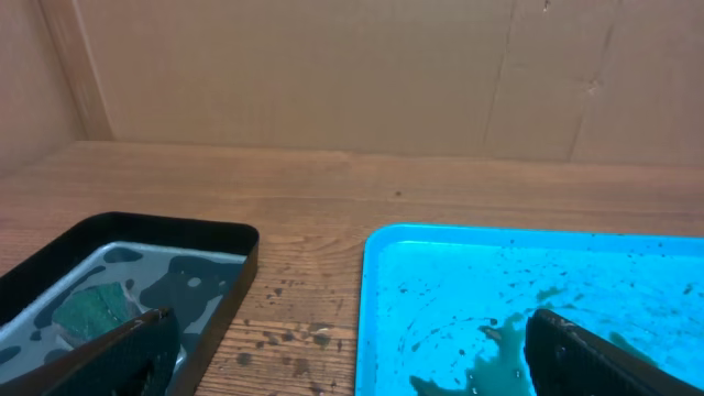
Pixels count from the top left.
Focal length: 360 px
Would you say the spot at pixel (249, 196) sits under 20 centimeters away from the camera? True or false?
false

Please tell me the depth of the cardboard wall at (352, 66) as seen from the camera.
55.7 centimeters

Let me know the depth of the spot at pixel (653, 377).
6.0 centimeters

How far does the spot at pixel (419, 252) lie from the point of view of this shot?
37.8 centimeters

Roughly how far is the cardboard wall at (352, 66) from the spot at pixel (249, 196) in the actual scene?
25.8 centimeters

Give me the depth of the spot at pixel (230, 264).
35.4 centimeters

